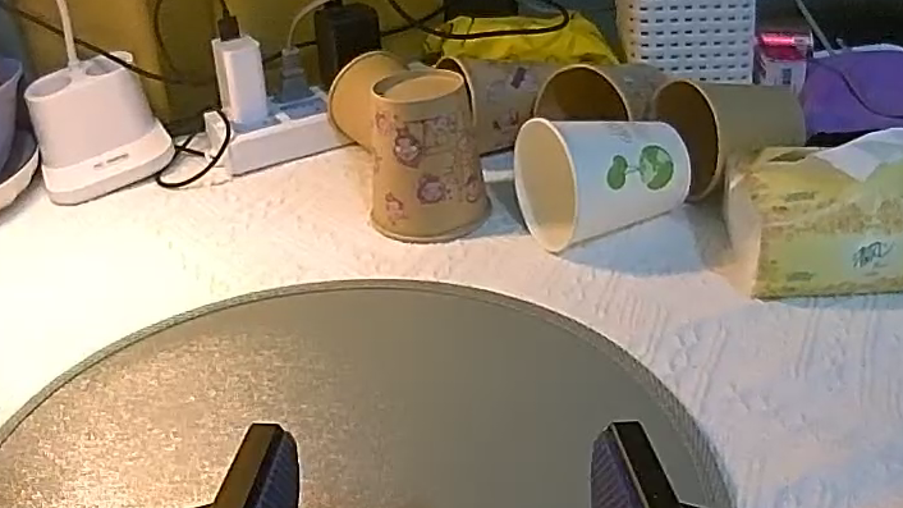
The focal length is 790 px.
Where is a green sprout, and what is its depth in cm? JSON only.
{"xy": [605, 179], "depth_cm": 40.3}
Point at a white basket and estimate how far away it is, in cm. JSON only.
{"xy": [686, 13], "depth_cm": 53.2}
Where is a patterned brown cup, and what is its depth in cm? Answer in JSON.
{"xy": [426, 160], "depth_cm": 43.6}
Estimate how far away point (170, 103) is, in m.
0.604
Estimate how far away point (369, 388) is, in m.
0.344
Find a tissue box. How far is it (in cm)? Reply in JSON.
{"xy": [852, 218], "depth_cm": 34.8}
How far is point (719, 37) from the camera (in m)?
0.539
